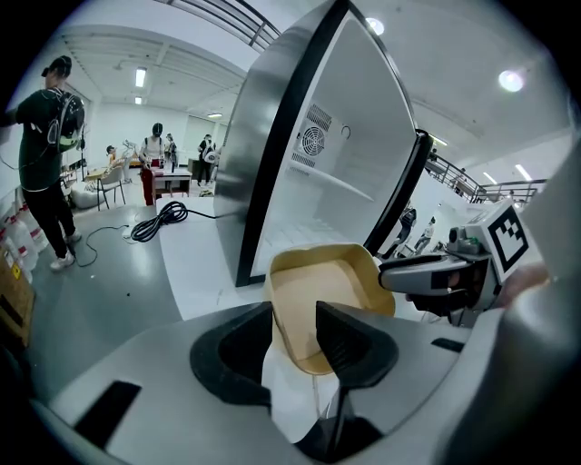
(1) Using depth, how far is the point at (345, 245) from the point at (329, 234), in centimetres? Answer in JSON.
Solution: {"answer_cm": 30}
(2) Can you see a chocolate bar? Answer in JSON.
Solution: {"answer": false}
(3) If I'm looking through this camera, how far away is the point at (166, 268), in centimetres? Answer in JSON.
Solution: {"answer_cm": 20}
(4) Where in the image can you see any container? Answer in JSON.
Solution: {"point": [329, 283]}
